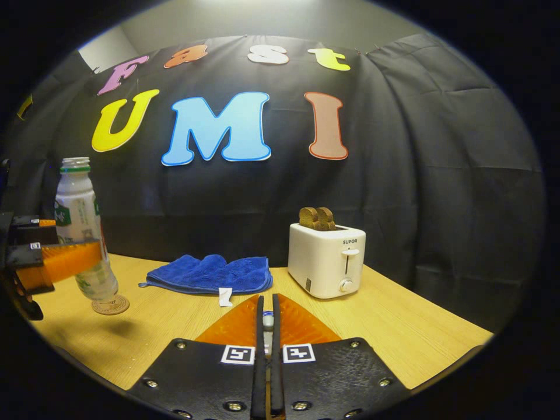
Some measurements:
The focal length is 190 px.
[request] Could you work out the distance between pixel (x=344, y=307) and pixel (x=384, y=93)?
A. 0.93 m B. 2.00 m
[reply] A
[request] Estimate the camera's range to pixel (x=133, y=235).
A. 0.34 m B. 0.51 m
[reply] B
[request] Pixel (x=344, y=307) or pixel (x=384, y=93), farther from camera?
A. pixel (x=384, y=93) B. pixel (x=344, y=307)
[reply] A
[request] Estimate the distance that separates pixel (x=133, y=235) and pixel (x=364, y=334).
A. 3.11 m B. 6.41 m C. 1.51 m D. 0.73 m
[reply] D
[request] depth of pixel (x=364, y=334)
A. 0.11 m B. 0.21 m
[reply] B
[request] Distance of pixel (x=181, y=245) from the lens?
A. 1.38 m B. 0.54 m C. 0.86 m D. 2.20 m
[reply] B
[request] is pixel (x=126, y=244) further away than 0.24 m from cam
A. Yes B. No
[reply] A
